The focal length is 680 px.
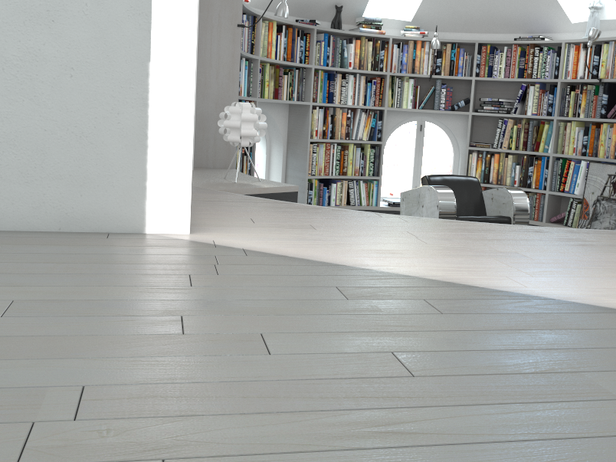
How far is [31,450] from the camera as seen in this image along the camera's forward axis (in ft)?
3.12

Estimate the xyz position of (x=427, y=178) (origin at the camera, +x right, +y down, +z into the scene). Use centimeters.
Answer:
(102, -45, 579)

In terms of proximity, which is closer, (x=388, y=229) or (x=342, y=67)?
(x=388, y=229)

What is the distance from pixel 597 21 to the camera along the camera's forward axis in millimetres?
6628

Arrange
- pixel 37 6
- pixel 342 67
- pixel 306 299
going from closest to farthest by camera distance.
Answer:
pixel 306 299 < pixel 37 6 < pixel 342 67

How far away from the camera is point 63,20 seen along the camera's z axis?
7.73ft

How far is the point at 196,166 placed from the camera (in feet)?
17.7

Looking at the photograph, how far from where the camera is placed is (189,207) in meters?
2.57

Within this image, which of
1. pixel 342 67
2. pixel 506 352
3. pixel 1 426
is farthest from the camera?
pixel 342 67

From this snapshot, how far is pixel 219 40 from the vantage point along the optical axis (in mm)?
5251

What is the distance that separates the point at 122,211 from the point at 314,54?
4809mm

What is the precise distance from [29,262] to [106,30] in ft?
2.95

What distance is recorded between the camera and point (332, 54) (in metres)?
7.12

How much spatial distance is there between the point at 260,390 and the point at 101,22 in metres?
1.69

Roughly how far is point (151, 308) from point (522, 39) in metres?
6.47

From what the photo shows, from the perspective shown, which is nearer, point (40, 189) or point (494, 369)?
point (494, 369)

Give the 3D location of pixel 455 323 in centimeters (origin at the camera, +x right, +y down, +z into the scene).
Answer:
(36, 22, 165)

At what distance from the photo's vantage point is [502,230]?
10.3 feet

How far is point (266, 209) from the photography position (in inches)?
131

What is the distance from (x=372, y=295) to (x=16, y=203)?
1.38m

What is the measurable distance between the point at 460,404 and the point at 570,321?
2.22ft

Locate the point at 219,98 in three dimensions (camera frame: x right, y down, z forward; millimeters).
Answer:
(-699, -1047, 5330)

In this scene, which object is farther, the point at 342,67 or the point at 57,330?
the point at 342,67
